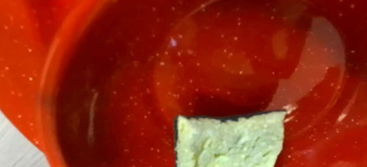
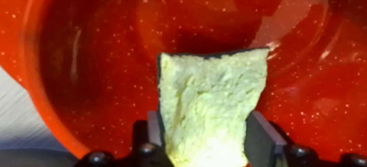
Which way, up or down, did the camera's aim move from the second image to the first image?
Up
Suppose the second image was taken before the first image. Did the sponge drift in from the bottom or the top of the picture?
The top
